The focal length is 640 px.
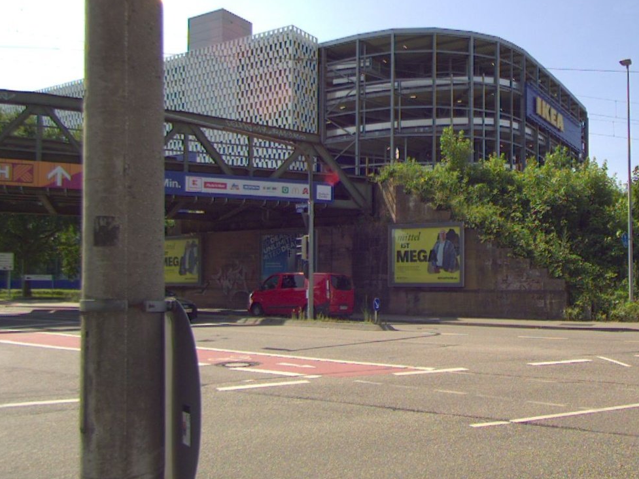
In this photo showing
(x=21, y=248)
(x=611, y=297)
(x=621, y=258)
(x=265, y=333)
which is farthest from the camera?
(x=21, y=248)

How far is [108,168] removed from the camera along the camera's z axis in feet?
5.94

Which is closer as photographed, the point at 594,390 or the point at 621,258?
the point at 594,390

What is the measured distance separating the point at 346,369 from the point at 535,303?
17500 mm

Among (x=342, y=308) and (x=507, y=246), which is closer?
(x=342, y=308)

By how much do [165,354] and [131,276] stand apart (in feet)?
40.3

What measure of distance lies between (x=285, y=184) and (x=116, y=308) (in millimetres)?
29229

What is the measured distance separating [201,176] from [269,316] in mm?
8677

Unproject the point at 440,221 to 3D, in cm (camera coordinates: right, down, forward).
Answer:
(553, -77, 2895)

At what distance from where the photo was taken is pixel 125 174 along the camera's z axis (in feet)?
6.00

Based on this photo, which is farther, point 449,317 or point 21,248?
point 21,248

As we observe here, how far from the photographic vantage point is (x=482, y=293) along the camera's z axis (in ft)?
90.8

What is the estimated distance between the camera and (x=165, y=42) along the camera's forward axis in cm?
187

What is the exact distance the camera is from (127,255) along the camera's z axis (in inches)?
72.9

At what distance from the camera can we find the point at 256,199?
101 feet

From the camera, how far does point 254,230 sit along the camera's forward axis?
118 feet

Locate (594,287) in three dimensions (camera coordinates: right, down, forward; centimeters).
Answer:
(1163, 194, 2598)

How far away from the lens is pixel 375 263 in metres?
31.2

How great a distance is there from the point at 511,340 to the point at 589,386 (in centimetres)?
689

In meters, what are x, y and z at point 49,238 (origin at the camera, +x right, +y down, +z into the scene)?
(-23.36, -0.05, 59.88)

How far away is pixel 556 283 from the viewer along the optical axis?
84.7 ft

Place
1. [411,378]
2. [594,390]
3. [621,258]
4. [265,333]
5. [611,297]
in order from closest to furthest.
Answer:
[594,390]
[411,378]
[265,333]
[611,297]
[621,258]

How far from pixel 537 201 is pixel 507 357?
18.5 metres
